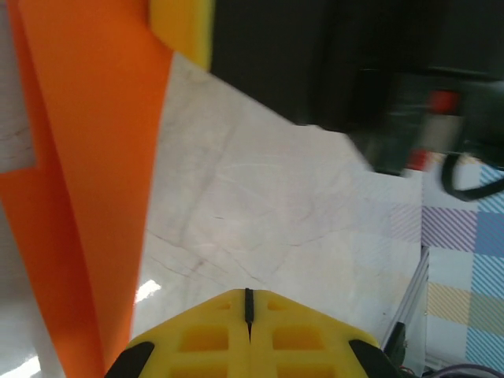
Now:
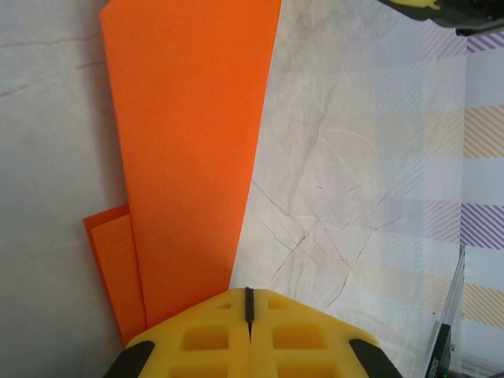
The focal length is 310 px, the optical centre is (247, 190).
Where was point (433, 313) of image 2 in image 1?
[383, 313]
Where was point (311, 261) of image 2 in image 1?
[211, 283]
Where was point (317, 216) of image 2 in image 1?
[217, 243]
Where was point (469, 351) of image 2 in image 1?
[432, 345]
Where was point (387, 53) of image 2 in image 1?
hidden
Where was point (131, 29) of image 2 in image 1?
out of view
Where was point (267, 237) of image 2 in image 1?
[155, 267]
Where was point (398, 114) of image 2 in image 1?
[326, 137]
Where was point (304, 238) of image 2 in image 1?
[201, 263]
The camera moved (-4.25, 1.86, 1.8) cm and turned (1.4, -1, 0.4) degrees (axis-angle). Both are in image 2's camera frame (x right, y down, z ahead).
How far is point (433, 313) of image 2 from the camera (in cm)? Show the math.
Same point in image 1: (383, 313)
Lens distortion: small
With the camera's turn undone = (383, 313) rotated by (-1.4, 1, -0.4) degrees = (392, 322)
Shift in x = 392 - 433 = -41 px
Pixels from centre = 392 - 247 = 145 px
Depth = (focal length · move right - pixels from centre · move ahead) / shift = (310 · (-4.25) - 145 · 1.8) / (-41) = (-1317.5 - 261) / (-41) = -1578.5 / (-41) = 38.5 cm
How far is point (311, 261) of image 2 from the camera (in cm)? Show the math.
Same point in image 1: (211, 283)
Lens distortion: small
With the camera's turn undone = (211, 283) rotated by (-1.4, 1, -0.4) degrees = (217, 291)
Shift in x = 217 - 311 = -94 px
Pixels from centre = 217 - 247 = -30 px
Depth = (focal length · move right - pixels from centre · move ahead) / shift = (310 · (-4.25) - (-30) · 1.8) / (-94) = (-1317.5 - (-54)) / (-94) = -1263.5 / (-94) = 13.4 cm
